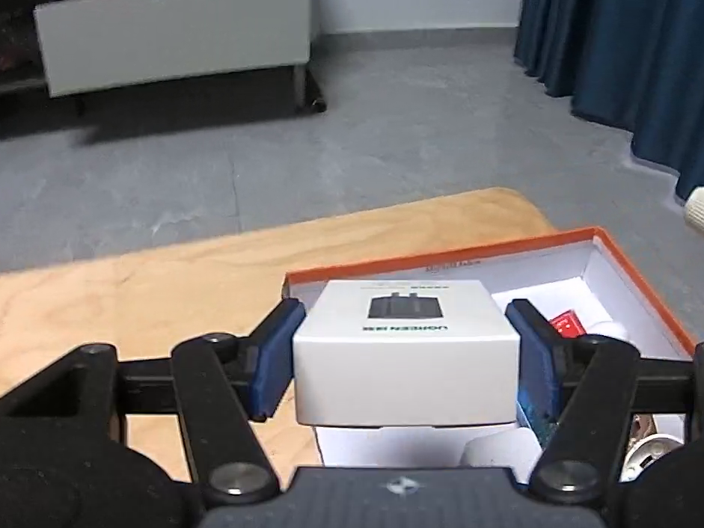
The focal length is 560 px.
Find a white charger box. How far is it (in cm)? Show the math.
Pixel: (380, 354)
Opposite edges: (293, 353), (518, 353)
Size in the image = 518 − 293 = 225 px
True size ≈ 4.9 cm
Depth = focal length × true size ÷ size in the image = 560 × 4.9 ÷ 225 = 12.2 cm
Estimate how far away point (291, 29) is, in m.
1.161
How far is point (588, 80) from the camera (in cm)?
147.0
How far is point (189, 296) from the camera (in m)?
0.359
